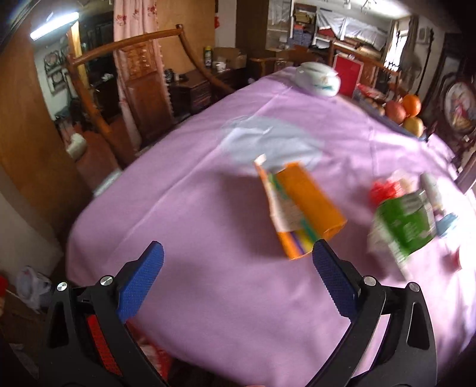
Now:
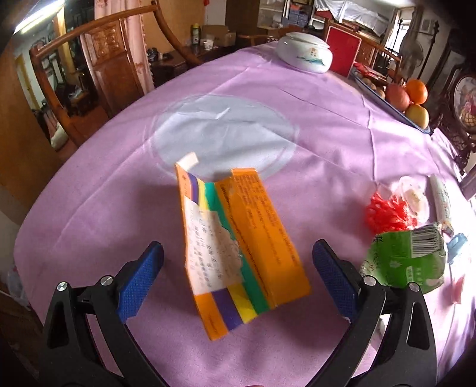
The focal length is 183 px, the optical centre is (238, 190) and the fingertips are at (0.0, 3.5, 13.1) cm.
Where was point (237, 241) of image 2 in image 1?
[296, 206]
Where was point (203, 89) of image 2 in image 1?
[247, 111]
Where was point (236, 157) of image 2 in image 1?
[284, 159]
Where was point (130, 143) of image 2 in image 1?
[205, 147]
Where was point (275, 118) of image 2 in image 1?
[305, 134]
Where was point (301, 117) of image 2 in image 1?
[321, 134]
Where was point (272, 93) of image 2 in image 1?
[299, 115]
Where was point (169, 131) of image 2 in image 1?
[234, 140]
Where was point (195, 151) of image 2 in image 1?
[263, 153]
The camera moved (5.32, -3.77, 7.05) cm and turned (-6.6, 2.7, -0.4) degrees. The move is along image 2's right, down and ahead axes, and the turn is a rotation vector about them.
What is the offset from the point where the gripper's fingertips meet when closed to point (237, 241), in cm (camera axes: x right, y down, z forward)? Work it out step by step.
Same point in image 1: (296, 206)
Lens distortion: small
Without the rotation = (296, 206) rotated by (6.6, -2.7, 0.4) degrees = (286, 185)
Parallax in y = 185 - 241 = -56 px
Pixels from centre = 185 - 190 = -5 px
Depth = (focal length * move down - pixels from centre * move ahead) / parallax = (183 * (-3.77) - (-5) * 7.05) / (-56) = (-689.91 - (-35.25)) / (-56) = -654.66 / (-56) = 11.7 cm
Right of the camera = (x - centre x) * depth / focal length = (237 - 238) * 11.7 / 183 = -0.1 cm
Down from the camera = (y - centre y) * depth / focal length = (241 - 190) * 11.7 / 183 = 3.3 cm
Offset = (right, down, depth) - fingertips = (-0.1, 3.3, 11.7) - (0.0, 3.5, 13.1) = (-0.1, -0.2, -1.4) cm
Would closing now pinch that exact spot? yes
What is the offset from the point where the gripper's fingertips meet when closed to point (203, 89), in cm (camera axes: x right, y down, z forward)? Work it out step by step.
Same point in image 1: (247, 111)
Lens distortion: too large to triangulate
Estimated depth ~ 22.9 cm
Right of the camera ~ -5.1 cm
Down from the camera ~ -14.4 cm
Offset = (right, down, depth) - fingertips = (-5.1, -14.4, 22.9) - (0.0, 3.5, 13.1) = (-5.1, -17.9, 9.8) cm
Would closing now pinch that exact spot? no
